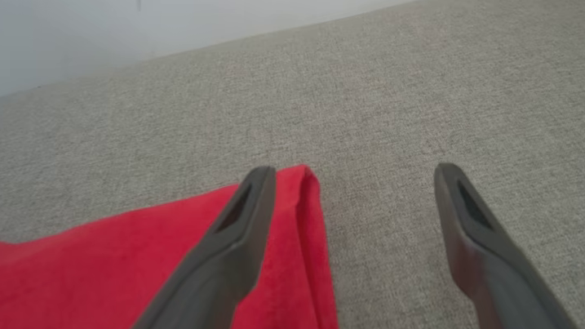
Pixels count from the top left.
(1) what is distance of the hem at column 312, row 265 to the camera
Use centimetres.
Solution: 14.3 centimetres
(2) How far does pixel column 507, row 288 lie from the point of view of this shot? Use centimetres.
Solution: 6.7 centimetres
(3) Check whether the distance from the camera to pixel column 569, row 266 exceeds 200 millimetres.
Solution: no
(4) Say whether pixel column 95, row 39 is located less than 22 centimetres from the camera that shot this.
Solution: no
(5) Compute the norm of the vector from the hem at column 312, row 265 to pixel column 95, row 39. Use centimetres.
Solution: 41.8 centimetres
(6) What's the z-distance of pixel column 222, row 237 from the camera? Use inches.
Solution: 3.3 inches
